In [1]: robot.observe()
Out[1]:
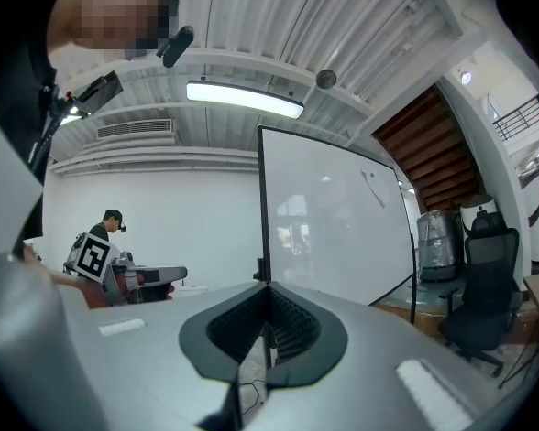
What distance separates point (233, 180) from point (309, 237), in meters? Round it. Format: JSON {"value_m": 2.4}
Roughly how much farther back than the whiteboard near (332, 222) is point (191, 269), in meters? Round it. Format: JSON {"value_m": 1.4}
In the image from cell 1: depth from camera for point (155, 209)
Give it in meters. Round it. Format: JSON {"value_m": 2.0}
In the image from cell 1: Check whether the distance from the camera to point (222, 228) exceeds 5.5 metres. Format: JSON {"value": false}
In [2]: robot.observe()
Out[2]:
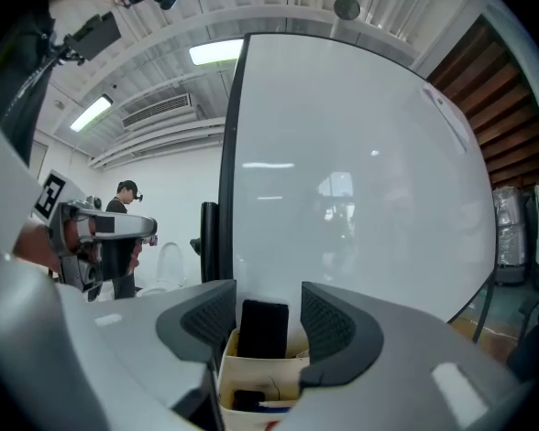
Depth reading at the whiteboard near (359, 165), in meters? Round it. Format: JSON {"value_m": 0.2}
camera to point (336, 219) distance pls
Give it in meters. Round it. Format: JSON {"value_m": 0.2}
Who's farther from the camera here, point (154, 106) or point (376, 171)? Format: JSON {"value": "point (154, 106)"}
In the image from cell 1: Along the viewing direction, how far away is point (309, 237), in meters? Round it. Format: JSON {"value_m": 0.5}
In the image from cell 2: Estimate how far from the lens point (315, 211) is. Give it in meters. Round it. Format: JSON {"value_m": 0.2}
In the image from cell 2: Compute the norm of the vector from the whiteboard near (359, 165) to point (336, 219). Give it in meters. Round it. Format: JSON {"value_m": 0.1}
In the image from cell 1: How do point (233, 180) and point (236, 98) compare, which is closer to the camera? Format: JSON {"value": "point (236, 98)"}
